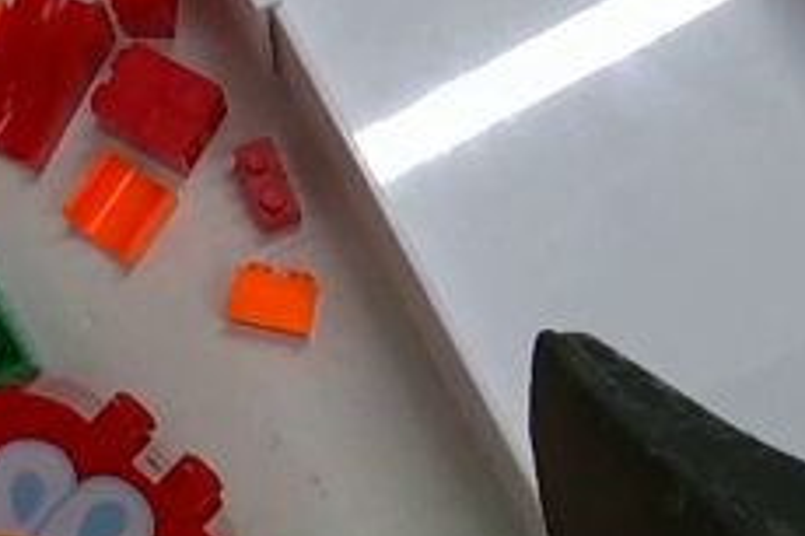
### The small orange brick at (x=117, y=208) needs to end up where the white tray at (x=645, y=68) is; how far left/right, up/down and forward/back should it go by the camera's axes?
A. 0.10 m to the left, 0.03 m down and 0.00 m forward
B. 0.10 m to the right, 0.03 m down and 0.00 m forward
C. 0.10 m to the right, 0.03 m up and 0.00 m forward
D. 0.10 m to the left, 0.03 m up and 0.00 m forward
C

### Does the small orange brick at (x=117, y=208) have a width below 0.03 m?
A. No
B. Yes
B

